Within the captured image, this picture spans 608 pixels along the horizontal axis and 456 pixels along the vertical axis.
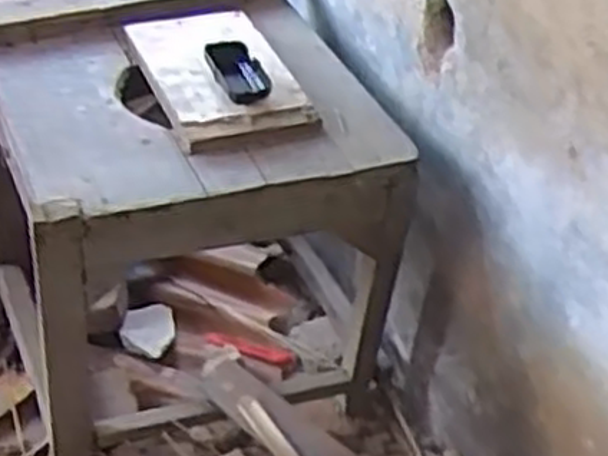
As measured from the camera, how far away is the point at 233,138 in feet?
3.615

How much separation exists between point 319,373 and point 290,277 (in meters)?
0.287

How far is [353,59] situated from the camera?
52.44 inches

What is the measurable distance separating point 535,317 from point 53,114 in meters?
0.561

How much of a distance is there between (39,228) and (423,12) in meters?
0.474

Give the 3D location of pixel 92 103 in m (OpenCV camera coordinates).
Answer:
(-0.233, -0.137, 1.119)

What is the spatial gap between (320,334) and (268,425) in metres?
0.212

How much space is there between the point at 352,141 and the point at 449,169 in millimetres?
115

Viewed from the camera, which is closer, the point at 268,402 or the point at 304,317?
the point at 268,402

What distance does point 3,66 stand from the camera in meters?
1.159

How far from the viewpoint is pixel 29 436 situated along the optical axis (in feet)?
4.145

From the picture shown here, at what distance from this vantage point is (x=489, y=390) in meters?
1.215

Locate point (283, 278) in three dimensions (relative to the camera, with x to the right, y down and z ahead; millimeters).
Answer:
(-33, 81, 1628)

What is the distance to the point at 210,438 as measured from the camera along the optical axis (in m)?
1.323

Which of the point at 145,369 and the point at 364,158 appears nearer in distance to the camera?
the point at 364,158

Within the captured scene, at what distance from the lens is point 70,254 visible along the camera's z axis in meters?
1.027

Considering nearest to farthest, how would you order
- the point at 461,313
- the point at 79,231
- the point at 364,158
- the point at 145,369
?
the point at 79,231
the point at 364,158
the point at 461,313
the point at 145,369

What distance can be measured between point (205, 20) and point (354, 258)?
51.1 cm

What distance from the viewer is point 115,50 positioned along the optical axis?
120.2 centimetres

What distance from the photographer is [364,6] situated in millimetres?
1236

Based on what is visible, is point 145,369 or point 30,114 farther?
point 145,369

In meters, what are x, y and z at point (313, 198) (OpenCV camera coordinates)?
(0.009, -0.030, 1.054)

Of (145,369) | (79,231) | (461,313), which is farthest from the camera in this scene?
(145,369)
